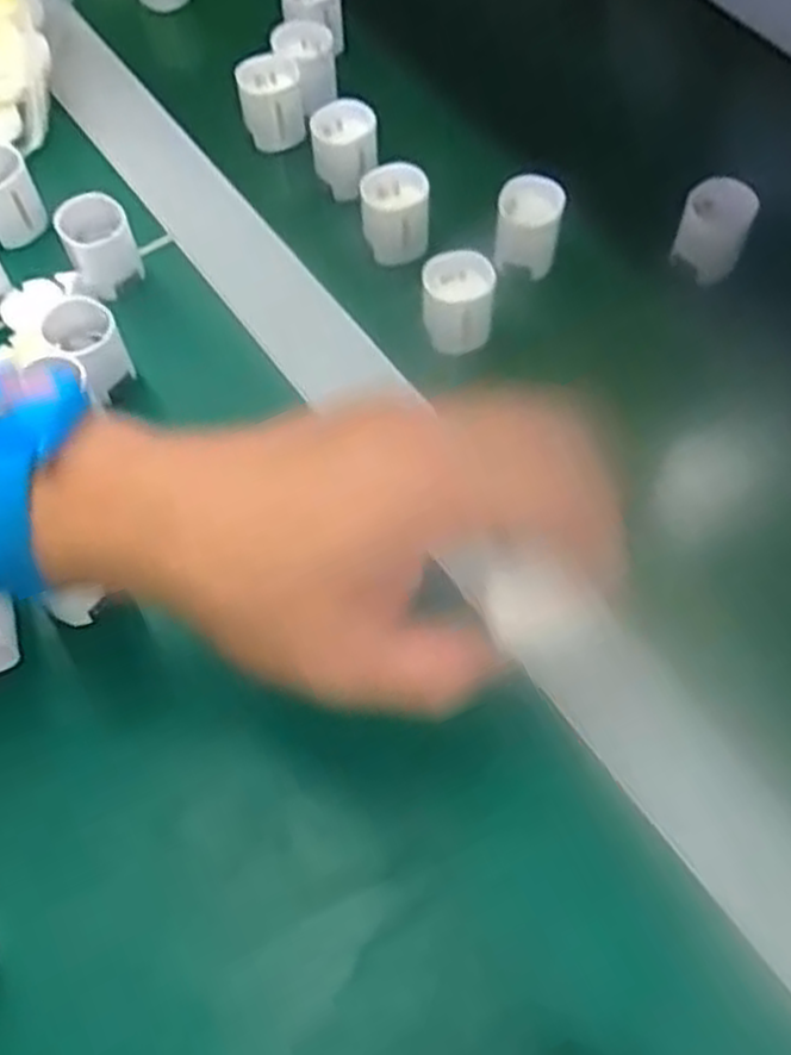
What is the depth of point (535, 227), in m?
0.421
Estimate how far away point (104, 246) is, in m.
0.406
